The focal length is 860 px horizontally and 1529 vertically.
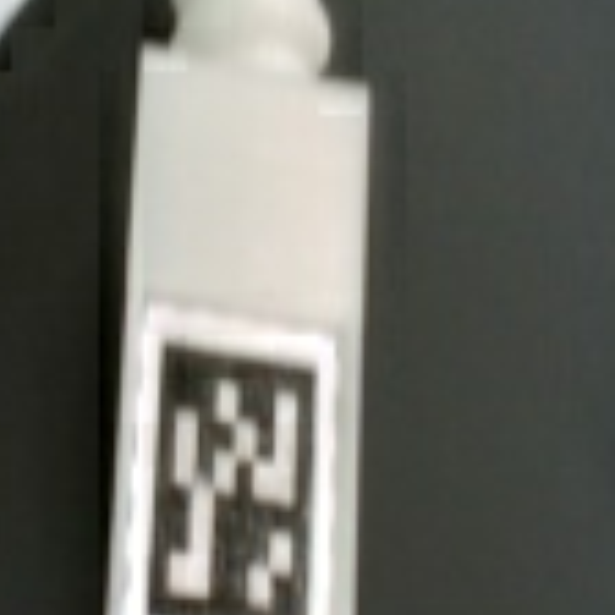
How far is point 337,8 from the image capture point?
0.153 m

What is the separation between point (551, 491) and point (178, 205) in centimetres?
6.9

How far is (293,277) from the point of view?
0.112 m

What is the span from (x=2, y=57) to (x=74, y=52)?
0.012 meters

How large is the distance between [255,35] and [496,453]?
56mm

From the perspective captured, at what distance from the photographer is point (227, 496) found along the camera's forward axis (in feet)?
0.347

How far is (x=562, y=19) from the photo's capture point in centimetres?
15.9

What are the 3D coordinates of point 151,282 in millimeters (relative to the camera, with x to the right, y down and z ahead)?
(-20, -2, 108)

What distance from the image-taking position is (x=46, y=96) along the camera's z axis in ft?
0.465

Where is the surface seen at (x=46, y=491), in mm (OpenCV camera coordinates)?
(-41, 16, 131)

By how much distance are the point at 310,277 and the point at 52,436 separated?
0.156ft

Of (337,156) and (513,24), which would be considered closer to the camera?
(337,156)

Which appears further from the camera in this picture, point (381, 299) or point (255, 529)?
point (381, 299)

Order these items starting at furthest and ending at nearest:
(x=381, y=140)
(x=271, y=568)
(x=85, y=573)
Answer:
(x=381, y=140) > (x=85, y=573) > (x=271, y=568)

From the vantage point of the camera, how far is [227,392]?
0.354 feet

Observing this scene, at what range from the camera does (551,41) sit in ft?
0.519

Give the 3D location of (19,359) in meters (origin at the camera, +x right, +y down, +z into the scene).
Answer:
(-0.046, 0.005, 0.134)

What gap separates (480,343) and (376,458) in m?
0.021

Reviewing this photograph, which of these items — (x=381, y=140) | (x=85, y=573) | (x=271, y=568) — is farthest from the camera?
(x=381, y=140)

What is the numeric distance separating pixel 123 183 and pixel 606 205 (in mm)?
81

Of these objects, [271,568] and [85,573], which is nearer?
[271,568]

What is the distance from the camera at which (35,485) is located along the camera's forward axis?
0.131 m

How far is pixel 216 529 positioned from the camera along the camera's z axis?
0.344 feet
